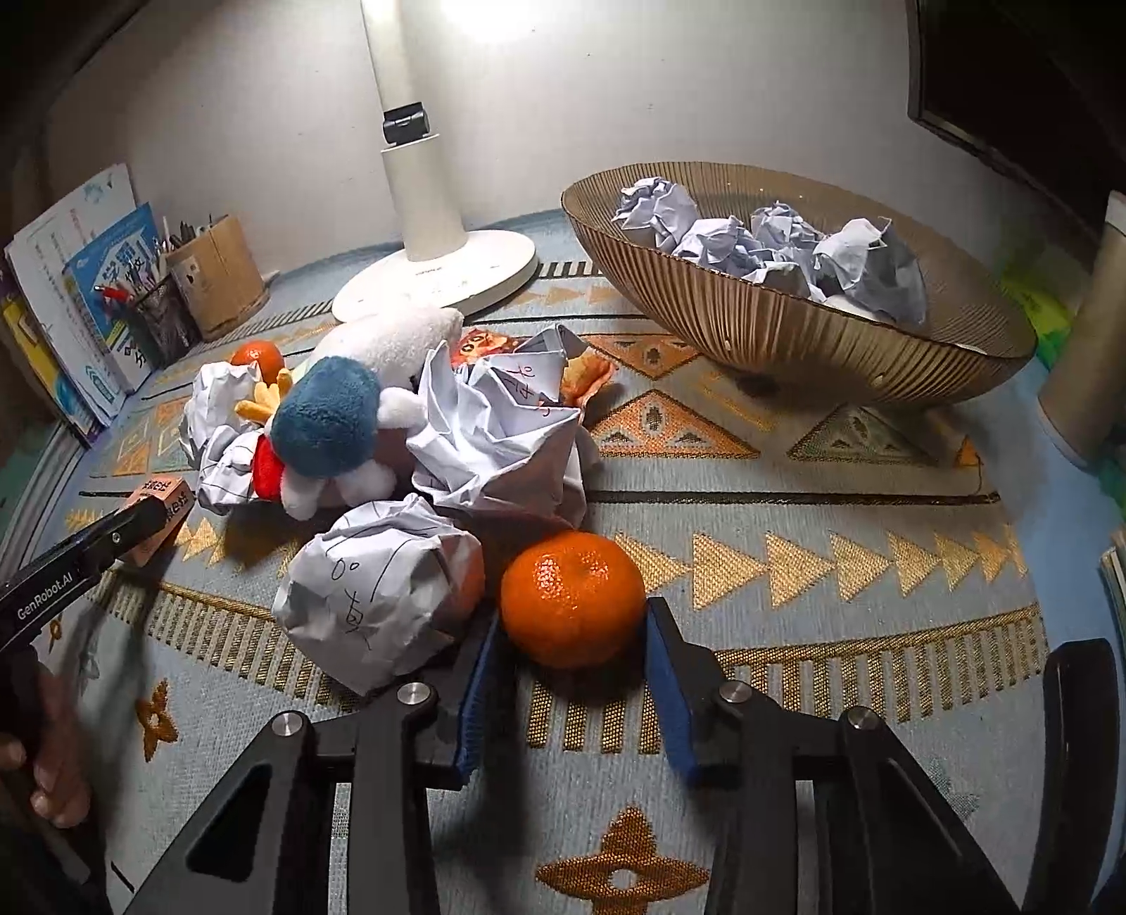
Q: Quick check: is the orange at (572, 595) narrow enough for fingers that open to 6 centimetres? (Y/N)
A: Y
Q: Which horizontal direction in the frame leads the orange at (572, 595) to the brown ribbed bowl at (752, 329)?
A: right
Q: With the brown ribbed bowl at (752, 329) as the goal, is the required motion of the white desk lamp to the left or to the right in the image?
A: right
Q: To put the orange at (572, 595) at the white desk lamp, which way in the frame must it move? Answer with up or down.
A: up
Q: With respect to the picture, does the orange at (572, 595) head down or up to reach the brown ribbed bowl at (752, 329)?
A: up
